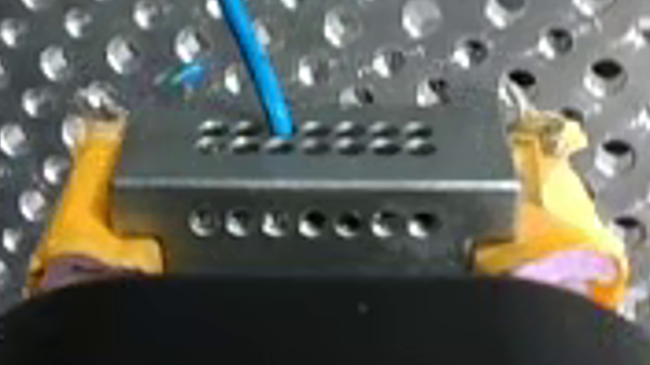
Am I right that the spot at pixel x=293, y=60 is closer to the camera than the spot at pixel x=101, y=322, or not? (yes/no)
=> No
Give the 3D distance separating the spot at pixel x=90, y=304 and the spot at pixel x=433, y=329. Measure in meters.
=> 0.026 m
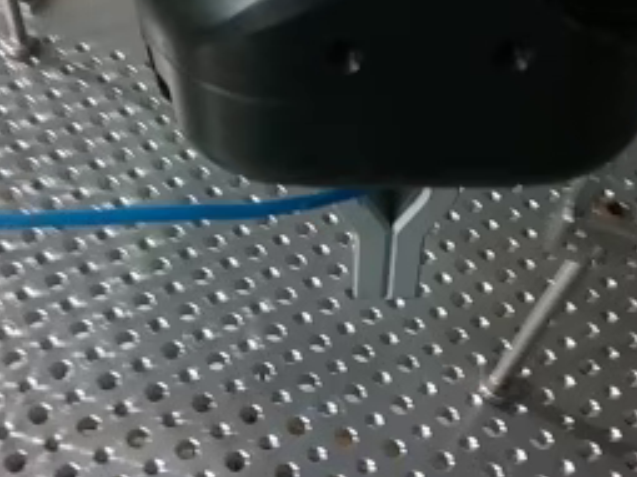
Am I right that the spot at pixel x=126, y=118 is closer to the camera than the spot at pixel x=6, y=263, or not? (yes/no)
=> No
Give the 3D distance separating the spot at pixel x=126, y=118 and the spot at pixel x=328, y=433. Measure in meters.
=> 0.200 m
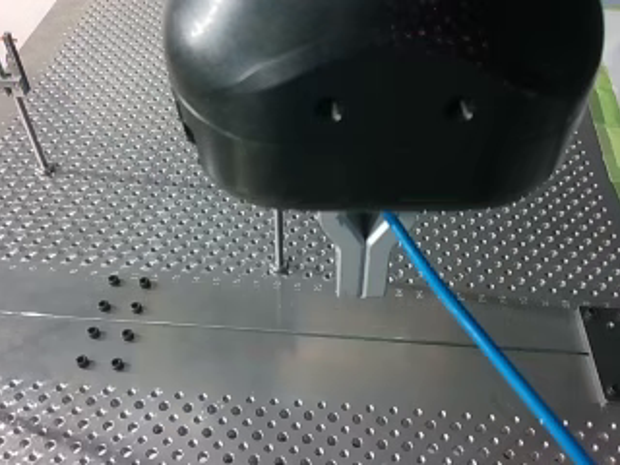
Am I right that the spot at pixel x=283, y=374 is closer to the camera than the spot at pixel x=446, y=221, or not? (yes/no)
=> Yes
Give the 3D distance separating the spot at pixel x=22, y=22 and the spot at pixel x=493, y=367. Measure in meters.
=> 1.636 m
